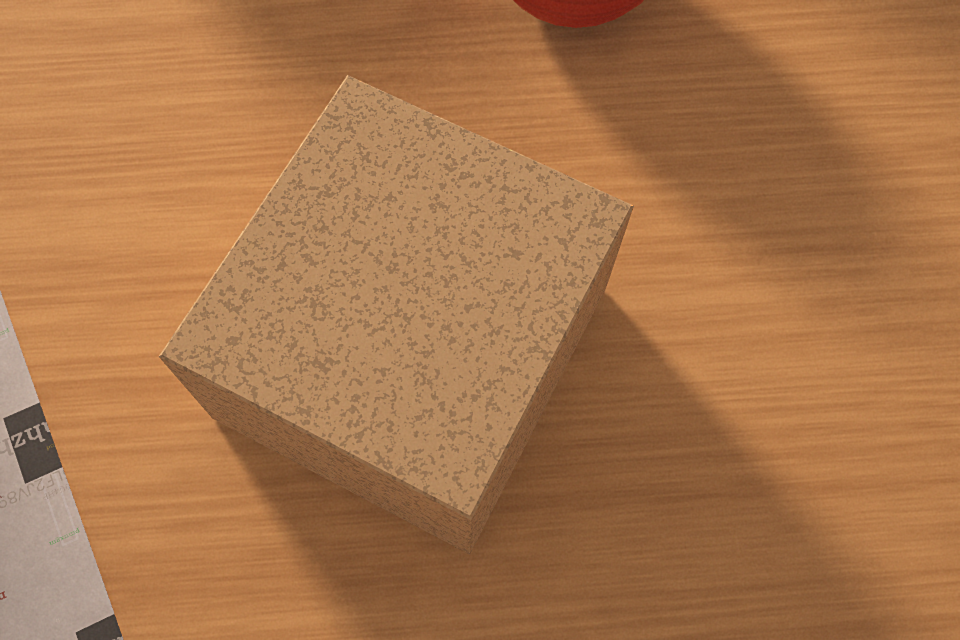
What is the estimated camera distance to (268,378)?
285 millimetres

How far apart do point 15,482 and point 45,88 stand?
0.157 meters

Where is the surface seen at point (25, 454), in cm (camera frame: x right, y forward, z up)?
(-15.5, 34.4, -4.6)

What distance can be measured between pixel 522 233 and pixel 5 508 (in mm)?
196

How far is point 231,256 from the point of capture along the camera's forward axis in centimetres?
29.8

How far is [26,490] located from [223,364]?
0.106 metres

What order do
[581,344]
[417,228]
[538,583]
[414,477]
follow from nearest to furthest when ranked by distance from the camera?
[414,477], [417,228], [538,583], [581,344]

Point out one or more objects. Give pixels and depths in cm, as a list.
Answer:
- box [401, 309]: 29.3 cm

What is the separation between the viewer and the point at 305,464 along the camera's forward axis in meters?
0.336

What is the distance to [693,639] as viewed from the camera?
0.326m

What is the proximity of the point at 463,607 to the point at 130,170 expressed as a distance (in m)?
0.205

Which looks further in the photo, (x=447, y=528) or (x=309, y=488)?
(x=309, y=488)

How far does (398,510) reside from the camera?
1.065 ft

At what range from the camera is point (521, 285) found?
29.6 centimetres

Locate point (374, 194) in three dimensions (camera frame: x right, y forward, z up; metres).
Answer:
(-0.032, 0.306, 0.038)

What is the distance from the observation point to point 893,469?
13.68 inches

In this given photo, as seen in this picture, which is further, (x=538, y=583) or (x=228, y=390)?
(x=538, y=583)

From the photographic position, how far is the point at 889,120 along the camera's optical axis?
39.8 centimetres
